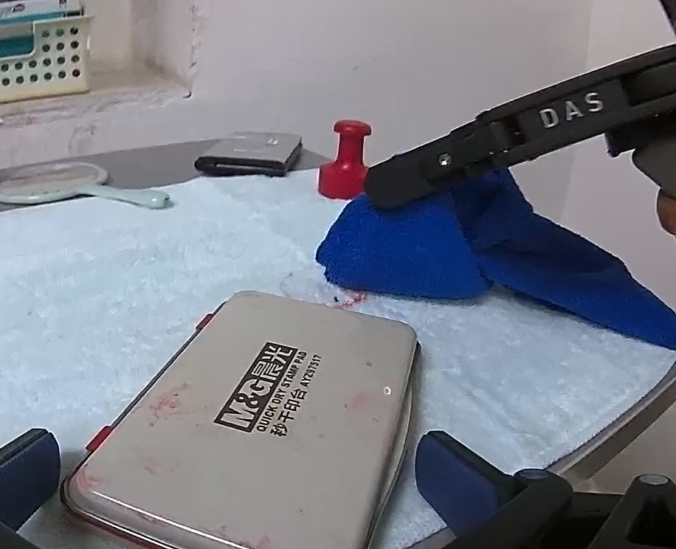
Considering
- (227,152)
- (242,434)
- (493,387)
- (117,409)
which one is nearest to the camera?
(242,434)

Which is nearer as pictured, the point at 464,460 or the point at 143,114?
the point at 464,460

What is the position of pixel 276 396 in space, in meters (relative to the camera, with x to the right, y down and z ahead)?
(-0.018, 0.036, 0.158)

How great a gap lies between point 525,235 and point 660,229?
591 millimetres

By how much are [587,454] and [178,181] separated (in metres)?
0.327

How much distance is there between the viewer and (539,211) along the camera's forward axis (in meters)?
0.821

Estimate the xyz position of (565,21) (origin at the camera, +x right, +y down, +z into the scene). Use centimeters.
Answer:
(34.3, -36.4, 69.7)

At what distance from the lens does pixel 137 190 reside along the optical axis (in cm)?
35.2

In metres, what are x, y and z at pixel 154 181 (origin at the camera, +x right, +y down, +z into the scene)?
(-0.134, -0.070, 0.389)

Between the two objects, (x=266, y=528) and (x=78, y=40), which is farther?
(x=78, y=40)

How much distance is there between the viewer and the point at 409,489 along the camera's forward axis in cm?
15.0

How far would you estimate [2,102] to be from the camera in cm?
47.5

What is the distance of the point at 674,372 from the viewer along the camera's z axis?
0.741 ft

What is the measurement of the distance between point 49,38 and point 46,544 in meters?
0.520

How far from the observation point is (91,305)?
22.2cm

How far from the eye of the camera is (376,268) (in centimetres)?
24.4

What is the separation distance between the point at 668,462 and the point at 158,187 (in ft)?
2.612

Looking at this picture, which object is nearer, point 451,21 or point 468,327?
point 468,327

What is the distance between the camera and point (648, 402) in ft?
0.669

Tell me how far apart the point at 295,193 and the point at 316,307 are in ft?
0.595

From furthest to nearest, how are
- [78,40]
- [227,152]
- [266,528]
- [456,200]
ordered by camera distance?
[78,40]
[227,152]
[456,200]
[266,528]

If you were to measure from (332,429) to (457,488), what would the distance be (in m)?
0.044

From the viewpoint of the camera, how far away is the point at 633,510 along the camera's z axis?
0.261 ft
